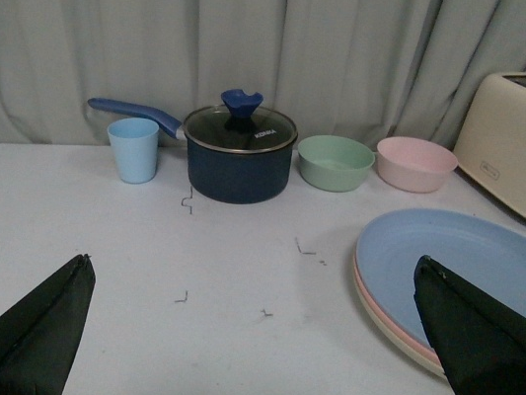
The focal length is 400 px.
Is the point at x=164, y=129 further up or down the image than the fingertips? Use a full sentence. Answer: In the image, the point at x=164, y=129 appears further up.
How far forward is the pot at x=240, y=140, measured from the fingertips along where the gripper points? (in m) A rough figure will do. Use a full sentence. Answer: Only counting the approach direction, the pot at x=240, y=140 is forward of the fingertip plane by 0.42 meters.
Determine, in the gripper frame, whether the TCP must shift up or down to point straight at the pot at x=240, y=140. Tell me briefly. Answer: It's down in the gripper's frame.
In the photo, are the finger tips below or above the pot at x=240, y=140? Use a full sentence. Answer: In the photo, the finger tips are below the pot at x=240, y=140.
